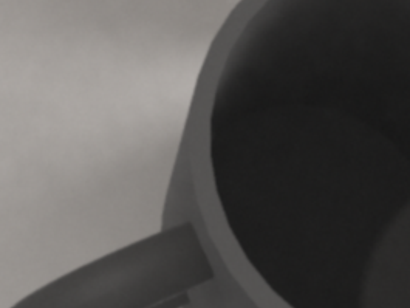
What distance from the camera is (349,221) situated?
0.230m

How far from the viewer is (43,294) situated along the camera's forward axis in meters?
0.150

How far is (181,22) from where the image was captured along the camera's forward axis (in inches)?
9.51

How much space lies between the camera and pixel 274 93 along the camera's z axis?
22.1cm

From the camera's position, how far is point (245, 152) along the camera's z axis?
232 millimetres

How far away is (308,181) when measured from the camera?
0.231 meters

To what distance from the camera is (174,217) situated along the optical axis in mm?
181
